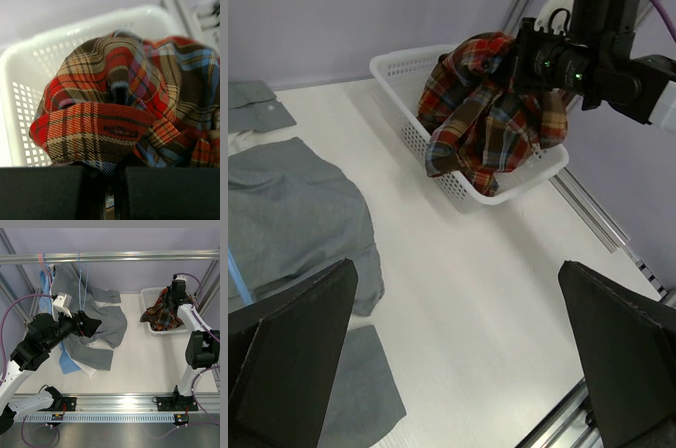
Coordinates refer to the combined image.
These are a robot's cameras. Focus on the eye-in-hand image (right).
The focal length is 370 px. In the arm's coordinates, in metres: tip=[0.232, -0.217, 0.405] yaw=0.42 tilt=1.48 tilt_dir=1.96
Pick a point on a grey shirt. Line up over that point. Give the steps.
Grey shirt: pixel (273, 201)
Spot straight below the gripper: (343, 405)
Offset right in the image: about -0.137 m
Offset up in the image: about 0.217 m
Image right, in the arm's axes = (cos(yaw), sin(yaw)) = (cos(0.42), sin(0.42)) = (0.913, 0.408)
Image up, in the arm's axes = (-sin(yaw), cos(yaw)) = (-0.408, 0.913)
Move = offset right * image right + offset up * image up = -0.137 * (0.913, 0.408) + 0.217 * (-0.408, 0.913) = (-0.214, 0.142) m
Goal = tip + move = (0.232, -0.217) + (-0.214, 0.142) = (0.018, -0.075) m
Distance to move = sqrt((-0.214)^2 + 0.142^2) = 0.257 m
Lined up before moving (within 0.02 m)? 0.257 >= 0.02, so no
